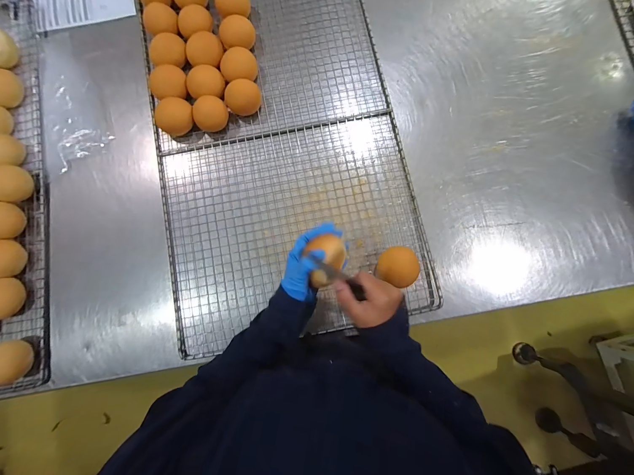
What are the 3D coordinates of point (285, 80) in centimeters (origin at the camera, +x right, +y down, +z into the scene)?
(-7.4, -36.8, 64.1)

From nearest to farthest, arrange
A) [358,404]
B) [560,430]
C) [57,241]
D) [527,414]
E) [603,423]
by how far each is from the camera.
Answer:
[358,404] < [57,241] < [603,423] < [560,430] < [527,414]

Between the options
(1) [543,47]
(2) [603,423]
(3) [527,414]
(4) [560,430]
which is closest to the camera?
(1) [543,47]

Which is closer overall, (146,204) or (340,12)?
(146,204)

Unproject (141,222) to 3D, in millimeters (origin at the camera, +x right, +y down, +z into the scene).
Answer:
(-381, -32, 593)

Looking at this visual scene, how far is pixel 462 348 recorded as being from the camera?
129.2 centimetres

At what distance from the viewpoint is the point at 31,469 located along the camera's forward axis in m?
1.205

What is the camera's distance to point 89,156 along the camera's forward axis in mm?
618

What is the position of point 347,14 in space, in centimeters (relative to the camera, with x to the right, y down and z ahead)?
(7.4, -53.5, 65.5)

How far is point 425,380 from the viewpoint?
0.367 meters

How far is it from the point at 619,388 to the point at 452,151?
1433 mm

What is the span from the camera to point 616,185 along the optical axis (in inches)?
23.50

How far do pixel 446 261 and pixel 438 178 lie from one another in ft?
0.610

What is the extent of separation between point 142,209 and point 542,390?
170.8 centimetres

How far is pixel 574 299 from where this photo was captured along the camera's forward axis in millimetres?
1385

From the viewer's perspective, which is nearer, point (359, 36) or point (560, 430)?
point (359, 36)

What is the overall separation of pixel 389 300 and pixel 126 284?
0.552 metres

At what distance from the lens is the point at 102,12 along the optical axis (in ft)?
2.205

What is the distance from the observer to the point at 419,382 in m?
0.360

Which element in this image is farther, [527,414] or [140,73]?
[527,414]

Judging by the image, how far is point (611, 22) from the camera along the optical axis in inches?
25.54

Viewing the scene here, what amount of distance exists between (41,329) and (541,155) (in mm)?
1118

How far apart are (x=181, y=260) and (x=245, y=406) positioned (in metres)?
0.334
